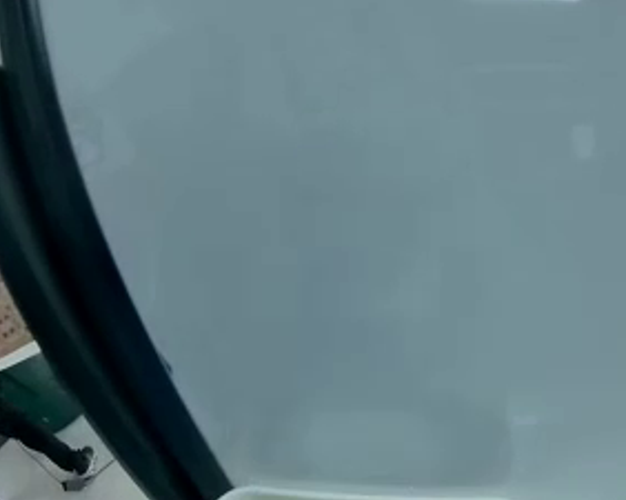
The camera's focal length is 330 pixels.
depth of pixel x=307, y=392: 9.1 cm
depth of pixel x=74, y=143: 8.1 cm
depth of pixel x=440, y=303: 7.7 cm
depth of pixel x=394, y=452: 9.0 cm
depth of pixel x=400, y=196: 7.3 cm
